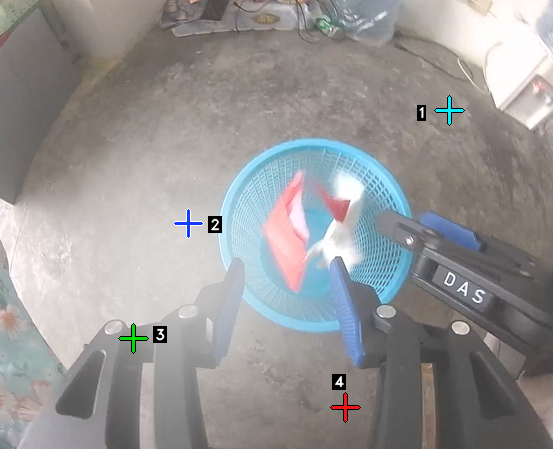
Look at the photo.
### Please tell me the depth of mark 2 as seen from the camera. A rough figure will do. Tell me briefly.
The depth is 21 in.

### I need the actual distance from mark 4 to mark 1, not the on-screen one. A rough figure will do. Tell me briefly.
It comes to 35 in.

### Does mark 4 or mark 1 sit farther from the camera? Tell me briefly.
Mark 1, by depth.

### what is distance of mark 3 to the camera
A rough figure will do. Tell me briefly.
About 3 in.

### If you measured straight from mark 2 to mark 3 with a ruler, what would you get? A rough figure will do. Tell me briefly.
Best guess: 19 in.

